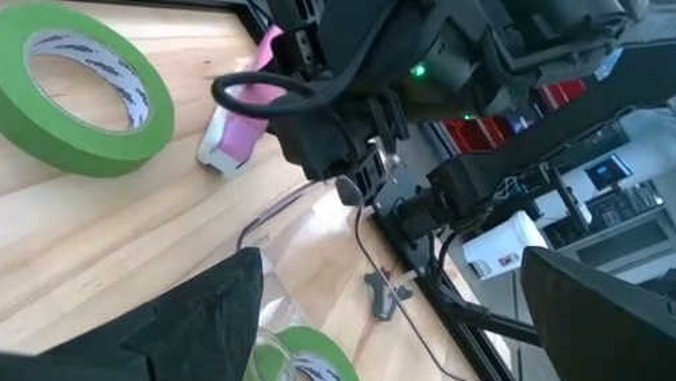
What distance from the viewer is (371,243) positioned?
564 millimetres

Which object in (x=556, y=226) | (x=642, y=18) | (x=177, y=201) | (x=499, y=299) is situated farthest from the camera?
(x=556, y=226)

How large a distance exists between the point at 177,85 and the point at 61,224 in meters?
0.186

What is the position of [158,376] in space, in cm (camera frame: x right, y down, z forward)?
(-2.5, 2.6, 6.2)

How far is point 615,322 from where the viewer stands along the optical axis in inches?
2.80

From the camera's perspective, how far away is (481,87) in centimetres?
24.9

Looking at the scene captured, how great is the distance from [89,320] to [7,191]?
0.085 metres

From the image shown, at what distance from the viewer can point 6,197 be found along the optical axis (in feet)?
0.804

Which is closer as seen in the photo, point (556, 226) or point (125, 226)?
point (125, 226)

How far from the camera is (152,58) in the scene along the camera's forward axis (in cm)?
39.8

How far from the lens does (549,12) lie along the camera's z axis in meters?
0.232

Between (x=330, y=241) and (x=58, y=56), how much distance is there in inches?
11.74

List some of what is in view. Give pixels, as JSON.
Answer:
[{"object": "green tape ring", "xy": [3, 81]}]

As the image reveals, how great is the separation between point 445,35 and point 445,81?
2.7 centimetres

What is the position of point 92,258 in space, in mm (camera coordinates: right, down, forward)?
(-146, 41, 266)

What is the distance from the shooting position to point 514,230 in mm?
3481

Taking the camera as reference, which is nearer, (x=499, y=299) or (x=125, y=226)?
(x=125, y=226)

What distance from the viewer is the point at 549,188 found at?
3.734 m
